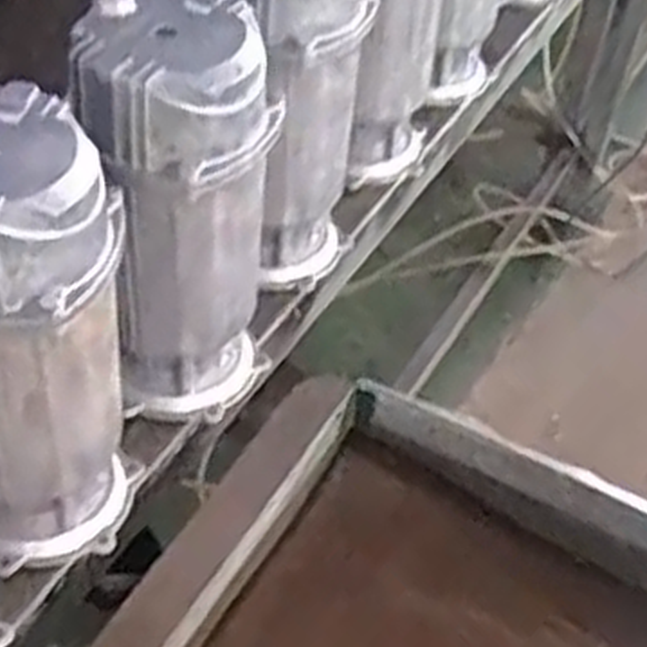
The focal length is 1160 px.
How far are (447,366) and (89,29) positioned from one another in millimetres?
1443

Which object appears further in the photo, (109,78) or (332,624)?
(332,624)

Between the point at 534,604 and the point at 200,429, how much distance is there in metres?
0.288

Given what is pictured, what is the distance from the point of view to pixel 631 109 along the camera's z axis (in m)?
2.331

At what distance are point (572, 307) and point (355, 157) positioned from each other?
49.72 inches

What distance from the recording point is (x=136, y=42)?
0.717 meters

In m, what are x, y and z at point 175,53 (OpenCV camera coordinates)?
(-0.089, -0.163, 0.714)

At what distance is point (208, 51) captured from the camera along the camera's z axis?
0.708 meters

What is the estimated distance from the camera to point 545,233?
2.191m

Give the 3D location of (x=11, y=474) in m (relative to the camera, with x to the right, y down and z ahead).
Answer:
(-0.195, 0.095, 0.725)

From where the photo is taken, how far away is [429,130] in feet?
4.026

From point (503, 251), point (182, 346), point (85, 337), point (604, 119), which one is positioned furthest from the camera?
point (604, 119)

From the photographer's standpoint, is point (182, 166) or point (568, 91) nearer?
point (182, 166)

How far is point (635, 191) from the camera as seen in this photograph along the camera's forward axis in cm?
253.7

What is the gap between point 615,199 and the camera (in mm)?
2501

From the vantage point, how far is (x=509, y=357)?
214.8 cm

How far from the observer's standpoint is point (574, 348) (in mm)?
2194

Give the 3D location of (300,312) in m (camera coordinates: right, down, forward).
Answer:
(-0.020, -0.009, 1.008)

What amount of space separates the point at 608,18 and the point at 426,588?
1551 millimetres

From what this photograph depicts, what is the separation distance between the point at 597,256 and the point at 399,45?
144.2 cm

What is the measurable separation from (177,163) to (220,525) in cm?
25.8

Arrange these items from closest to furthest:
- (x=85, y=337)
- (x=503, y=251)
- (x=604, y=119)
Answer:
(x=85, y=337) < (x=503, y=251) < (x=604, y=119)
